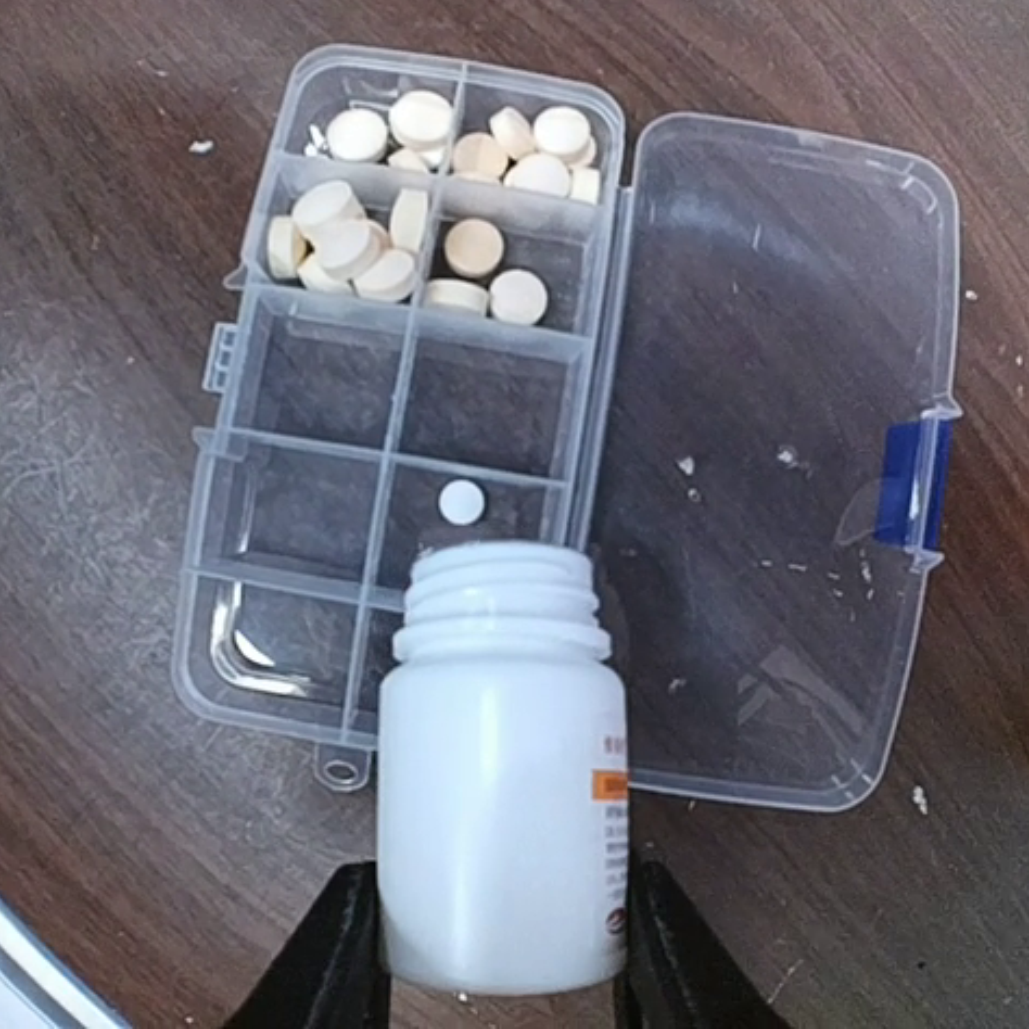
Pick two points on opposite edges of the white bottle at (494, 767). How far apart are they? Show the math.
Actual size ≈ 3.0 cm
Endpoints: (378, 767), (626, 767)
Size in the image = 626 - 378 = 248 px
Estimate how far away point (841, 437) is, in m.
0.15
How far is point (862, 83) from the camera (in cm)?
14.8
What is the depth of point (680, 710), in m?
0.14
